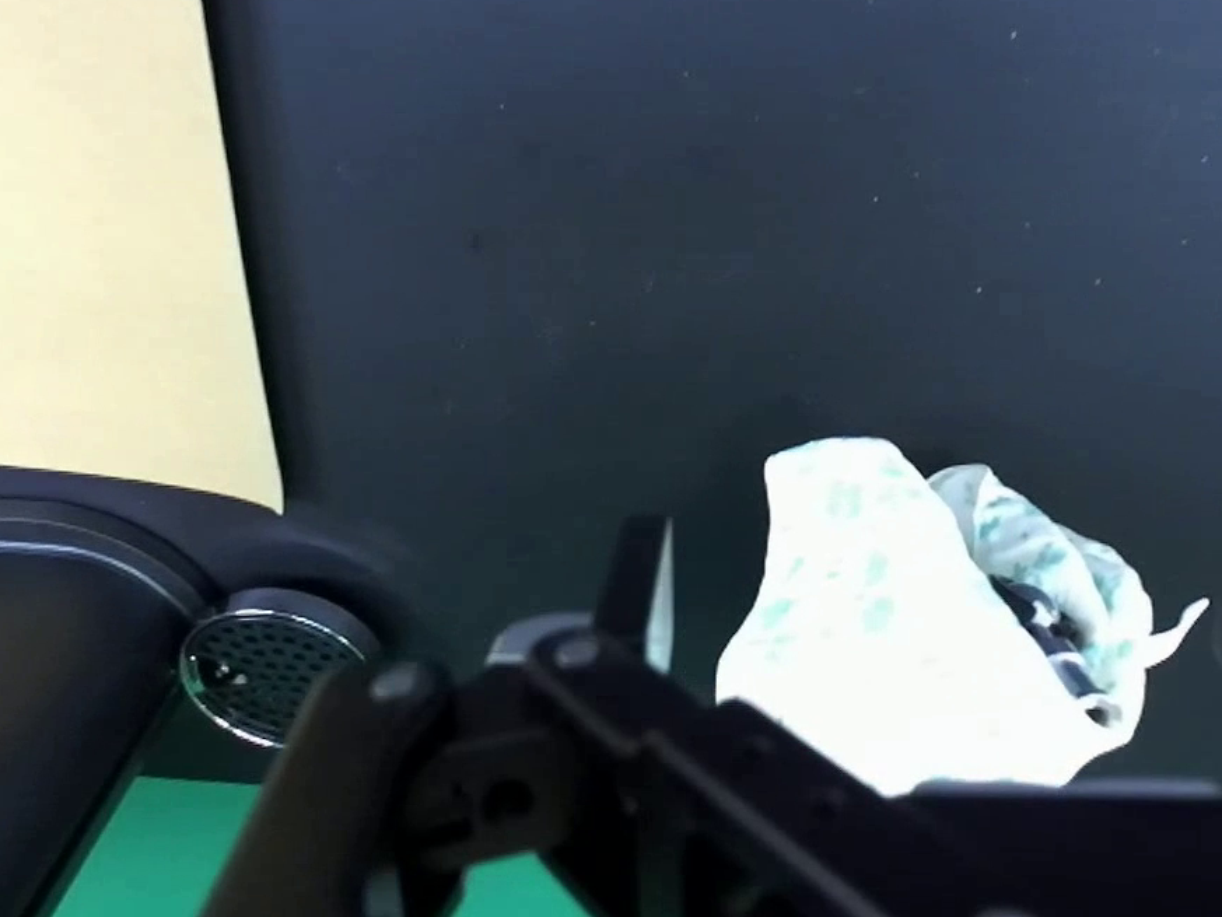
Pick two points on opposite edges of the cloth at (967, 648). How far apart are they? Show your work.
Physical size ≈ 11.7 cm
Edge pixels: (770, 536), (1127, 740)
Apparent size = sqrt((1127 - 770)^2 + (740 - 536)^2) = 411 px
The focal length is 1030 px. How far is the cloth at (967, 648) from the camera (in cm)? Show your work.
Depth = focal length * physical size / apparent size = 1030 * 11.7 / 411 = 29.3 cm
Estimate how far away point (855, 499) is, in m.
0.318
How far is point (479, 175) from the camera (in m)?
0.370
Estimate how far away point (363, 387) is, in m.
0.419
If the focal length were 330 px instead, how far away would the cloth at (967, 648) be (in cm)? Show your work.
Depth = focal length * physical size / apparent size = 330 * 11.7 / 411 = 9.4 cm
